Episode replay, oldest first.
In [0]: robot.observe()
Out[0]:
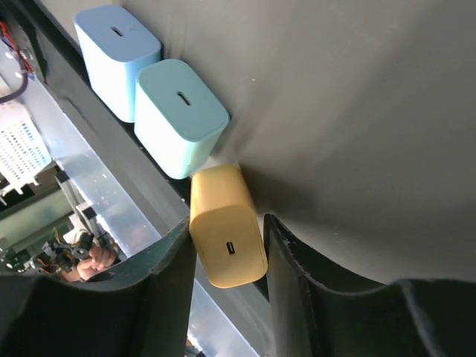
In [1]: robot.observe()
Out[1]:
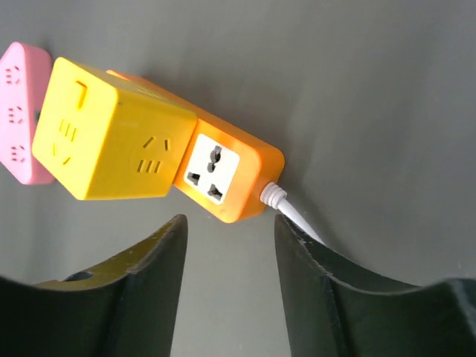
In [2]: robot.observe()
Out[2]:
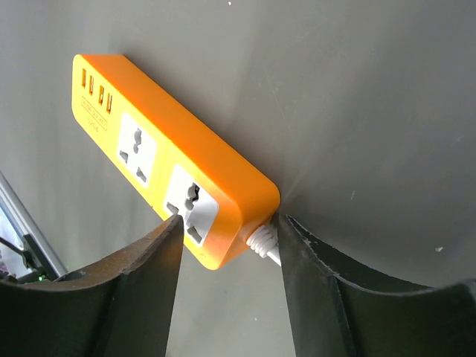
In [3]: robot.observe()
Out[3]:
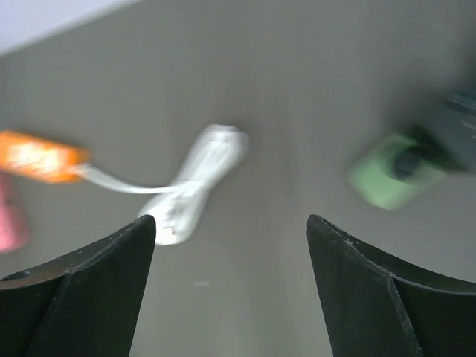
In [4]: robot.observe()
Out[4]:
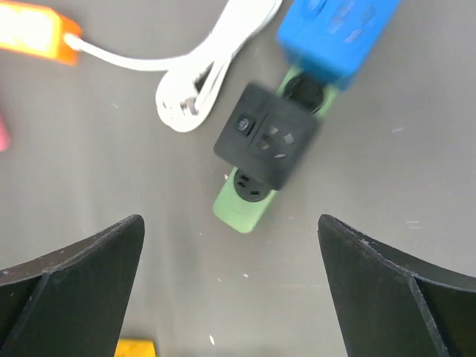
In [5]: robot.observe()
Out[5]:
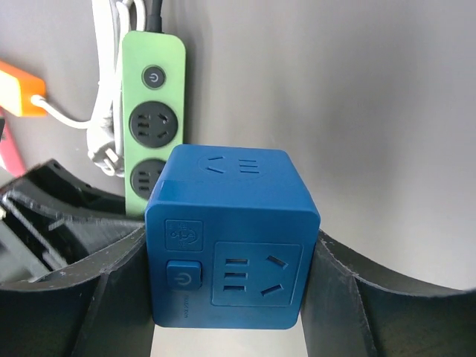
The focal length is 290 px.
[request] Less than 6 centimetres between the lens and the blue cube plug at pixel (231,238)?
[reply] nope
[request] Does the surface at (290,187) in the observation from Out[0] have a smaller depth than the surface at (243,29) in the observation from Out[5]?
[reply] yep
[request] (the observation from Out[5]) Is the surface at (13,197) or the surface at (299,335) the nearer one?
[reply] the surface at (13,197)
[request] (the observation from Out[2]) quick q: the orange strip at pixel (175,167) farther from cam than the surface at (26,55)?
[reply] nope
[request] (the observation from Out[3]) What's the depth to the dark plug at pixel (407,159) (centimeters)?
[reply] ~27.2 centimetres
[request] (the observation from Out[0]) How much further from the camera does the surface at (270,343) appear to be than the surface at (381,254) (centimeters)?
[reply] ~15.2 centimetres
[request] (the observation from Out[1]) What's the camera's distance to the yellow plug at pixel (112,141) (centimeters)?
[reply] ~13.6 centimetres
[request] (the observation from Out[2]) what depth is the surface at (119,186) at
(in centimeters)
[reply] ~25.1 centimetres
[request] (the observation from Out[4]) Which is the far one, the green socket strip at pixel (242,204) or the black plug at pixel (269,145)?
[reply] the green socket strip
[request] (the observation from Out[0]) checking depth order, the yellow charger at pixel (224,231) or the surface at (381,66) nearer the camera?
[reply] the surface at (381,66)
